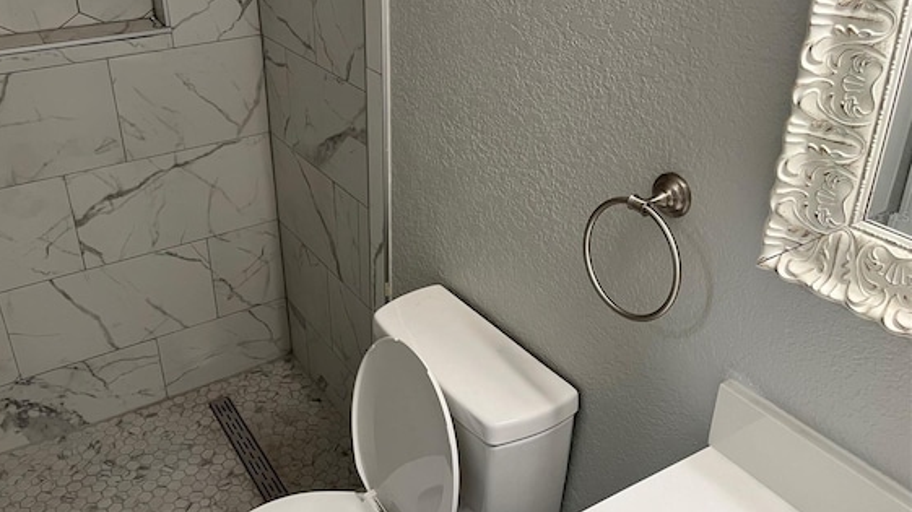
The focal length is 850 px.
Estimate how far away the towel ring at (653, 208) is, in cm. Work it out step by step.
Opposite edges: (659, 174), (658, 318)
True size ≈ 17.6 cm
Size in pixels = √((659 − 658)² + (318 − 174)²) = 144 px
Depth = focal length × true size ÷ size in pixels = 850 × 17.6 ÷ 144 = 103.9 cm
